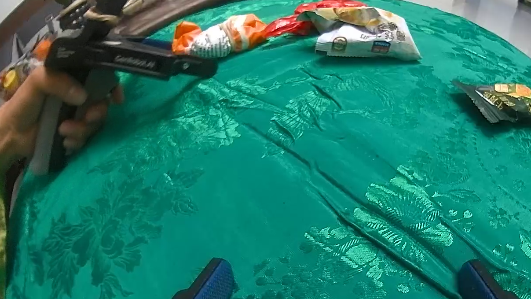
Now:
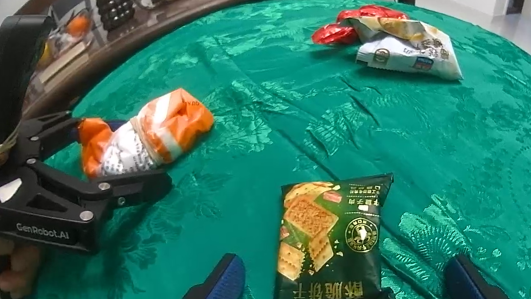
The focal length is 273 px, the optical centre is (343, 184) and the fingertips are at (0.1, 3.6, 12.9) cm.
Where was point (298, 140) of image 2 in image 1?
[264, 130]
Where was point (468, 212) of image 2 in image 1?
[436, 177]
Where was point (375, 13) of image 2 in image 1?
[331, 5]
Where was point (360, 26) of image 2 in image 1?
[316, 17]
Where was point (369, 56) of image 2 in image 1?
[327, 45]
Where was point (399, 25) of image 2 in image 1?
[354, 13]
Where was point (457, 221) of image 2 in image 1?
[425, 187]
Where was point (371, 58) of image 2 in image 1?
[329, 47]
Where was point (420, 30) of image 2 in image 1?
[375, 15]
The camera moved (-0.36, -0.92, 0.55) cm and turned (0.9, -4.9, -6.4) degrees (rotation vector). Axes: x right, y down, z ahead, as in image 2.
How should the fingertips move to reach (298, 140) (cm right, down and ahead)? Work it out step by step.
Match in image 1: (264, 130)
Lens distortion: too large to triangulate
Estimated depth ~ 16.6 cm
Right of the camera = (x - centre x) * depth / focal length = (298 - 343) * 16.6 / 273 = -2.7 cm
Down from the camera = (y - centre y) * depth / focal length = (140 - 184) * 16.6 / 273 = -2.7 cm
From the fingertips = (right, down, depth) - fingertips = (-2.7, -2.7, 16.6) - (0.1, 3.6, 12.9) = (-2.8, -6.3, 3.7) cm
Is that point where the fingertips would close? no
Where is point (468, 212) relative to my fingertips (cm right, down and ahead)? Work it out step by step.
Match in image 1: (436, 177)
Lens distortion: too large to triangulate
Estimated depth ~ 13.1 cm
Right of the camera ~ 6.5 cm
Down from the camera ~ 1.4 cm
From the fingertips = (right, down, depth) - fingertips = (6.5, 1.4, 13.1) - (0.1, 3.6, 12.9) = (6.4, -2.2, 0.2) cm
Is that point where the fingertips would close? no
